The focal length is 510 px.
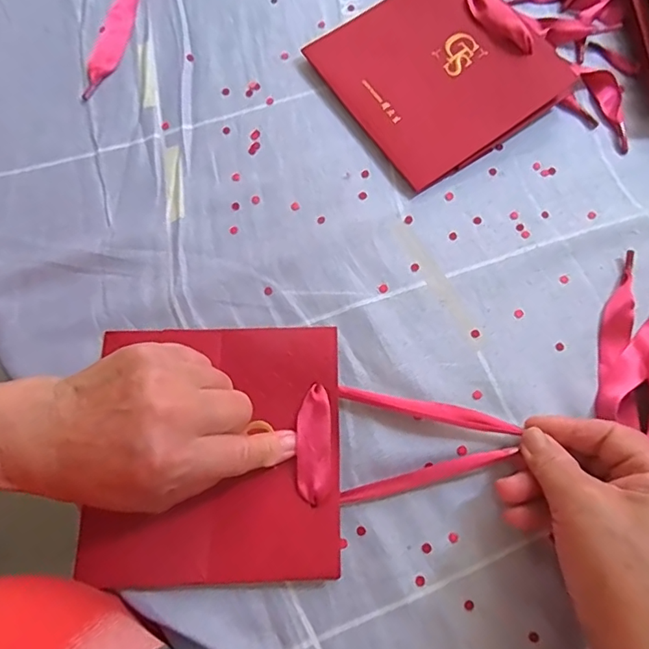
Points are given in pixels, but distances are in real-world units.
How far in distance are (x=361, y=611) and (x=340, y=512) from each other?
51 mm

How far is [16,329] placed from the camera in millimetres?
317

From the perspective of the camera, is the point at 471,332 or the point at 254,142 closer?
the point at 471,332

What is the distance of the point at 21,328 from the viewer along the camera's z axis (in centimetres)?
31.7

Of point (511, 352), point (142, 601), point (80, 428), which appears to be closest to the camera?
point (80, 428)

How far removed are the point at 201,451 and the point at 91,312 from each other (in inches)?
5.05

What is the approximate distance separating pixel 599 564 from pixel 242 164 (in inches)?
12.07

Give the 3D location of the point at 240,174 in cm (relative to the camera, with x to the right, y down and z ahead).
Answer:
(-5.6, -10.0, 34.6)

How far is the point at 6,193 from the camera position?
34.4 centimetres

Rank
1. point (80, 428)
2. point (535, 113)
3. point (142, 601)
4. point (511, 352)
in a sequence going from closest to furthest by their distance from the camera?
1. point (80, 428)
2. point (142, 601)
3. point (511, 352)
4. point (535, 113)

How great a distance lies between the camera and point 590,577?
203 millimetres

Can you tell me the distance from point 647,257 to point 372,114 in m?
0.211

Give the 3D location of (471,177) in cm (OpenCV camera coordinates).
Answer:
(10.2, -10.2, 34.5)

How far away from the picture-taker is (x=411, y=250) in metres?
0.327

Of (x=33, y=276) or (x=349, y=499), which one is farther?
(x=33, y=276)

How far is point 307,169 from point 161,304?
0.132 metres

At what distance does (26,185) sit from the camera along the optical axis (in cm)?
34.7

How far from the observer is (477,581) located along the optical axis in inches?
10.48

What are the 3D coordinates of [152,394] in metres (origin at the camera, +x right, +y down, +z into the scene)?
(-0.078, 0.032, 0.239)

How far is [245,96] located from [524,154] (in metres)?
0.203

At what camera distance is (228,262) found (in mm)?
326

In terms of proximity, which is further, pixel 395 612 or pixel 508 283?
pixel 508 283

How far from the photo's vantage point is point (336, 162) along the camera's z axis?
0.348 meters
